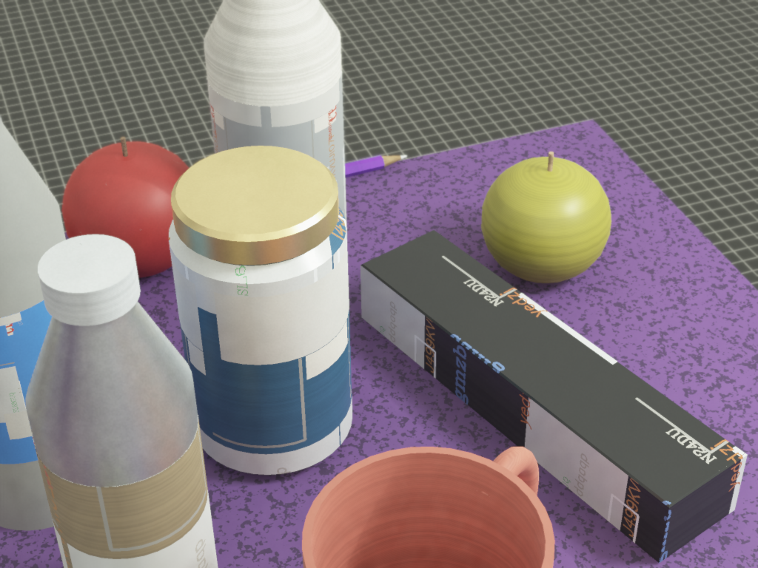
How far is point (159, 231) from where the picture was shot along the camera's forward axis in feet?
2.163

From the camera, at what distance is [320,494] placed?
452mm

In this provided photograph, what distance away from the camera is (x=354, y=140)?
6.745 ft

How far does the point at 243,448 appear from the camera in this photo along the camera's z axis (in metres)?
0.569

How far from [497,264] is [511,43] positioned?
1.654 m

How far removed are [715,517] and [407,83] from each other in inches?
66.65

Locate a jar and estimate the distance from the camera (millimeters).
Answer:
(264, 306), 519 millimeters

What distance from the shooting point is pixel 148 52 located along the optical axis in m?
2.286

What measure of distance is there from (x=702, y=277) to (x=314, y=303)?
9.95 inches

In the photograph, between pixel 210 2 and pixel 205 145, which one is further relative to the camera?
pixel 210 2

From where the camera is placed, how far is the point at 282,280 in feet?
1.683

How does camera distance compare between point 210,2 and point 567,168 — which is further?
point 210,2

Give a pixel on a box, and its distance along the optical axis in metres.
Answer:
[554, 394], 0.573 metres

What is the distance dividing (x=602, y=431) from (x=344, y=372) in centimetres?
11.2

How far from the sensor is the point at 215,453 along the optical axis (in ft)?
1.905

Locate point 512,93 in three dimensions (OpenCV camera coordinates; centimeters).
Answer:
(21.7, -30.9, 216.4)

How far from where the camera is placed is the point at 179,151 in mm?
2036

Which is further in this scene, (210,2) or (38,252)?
(210,2)

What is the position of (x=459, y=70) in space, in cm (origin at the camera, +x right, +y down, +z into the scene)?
(13.4, -35.6, 222.4)
